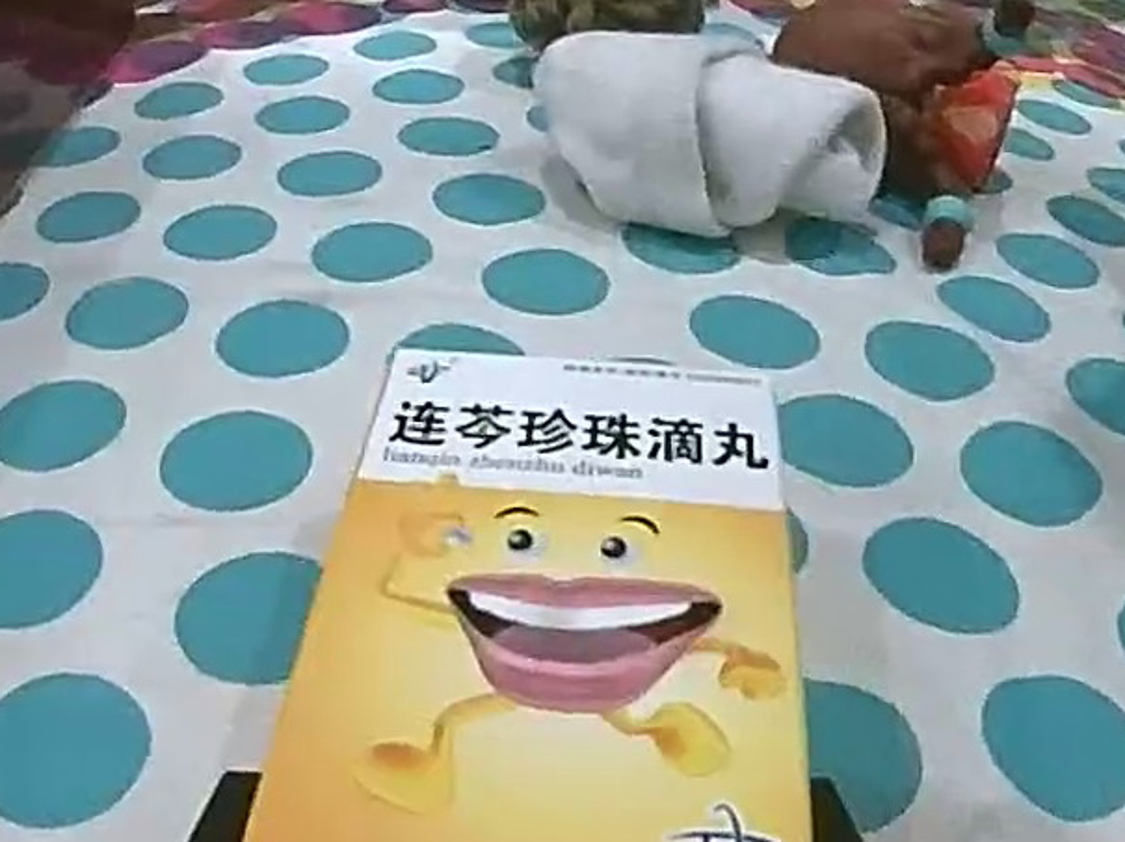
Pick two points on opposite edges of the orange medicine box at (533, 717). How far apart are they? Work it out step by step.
Real span ≈ 5.0 cm
Edges: (287, 693), (804, 744)
Span in the image = √((804 - 287)² + (744 - 693)²) = 520 px
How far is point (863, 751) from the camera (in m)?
0.14
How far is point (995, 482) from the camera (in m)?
0.18
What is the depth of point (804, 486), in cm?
17.9
